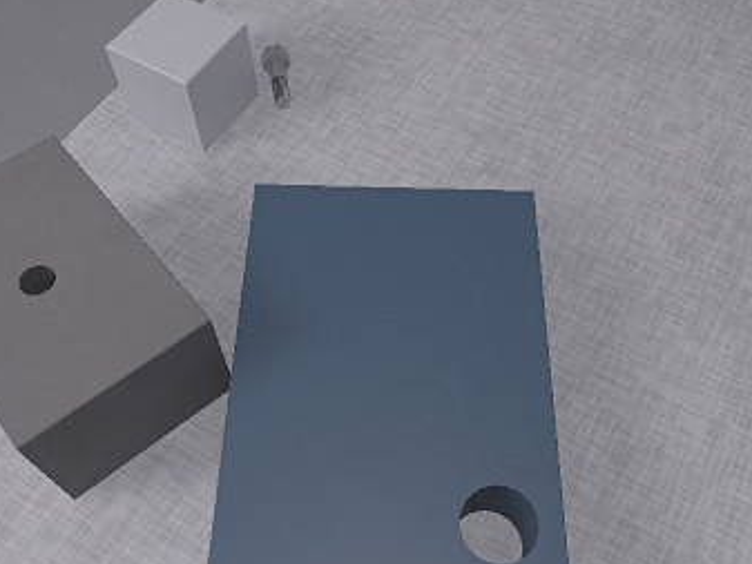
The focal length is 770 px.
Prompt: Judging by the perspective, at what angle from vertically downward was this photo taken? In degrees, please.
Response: about 32 degrees

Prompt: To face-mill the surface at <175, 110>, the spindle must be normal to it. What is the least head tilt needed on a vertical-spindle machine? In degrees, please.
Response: about 90 degrees

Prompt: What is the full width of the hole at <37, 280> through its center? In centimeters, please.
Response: about 1.2 cm

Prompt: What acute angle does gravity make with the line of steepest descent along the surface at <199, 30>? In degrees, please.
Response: about 90 degrees

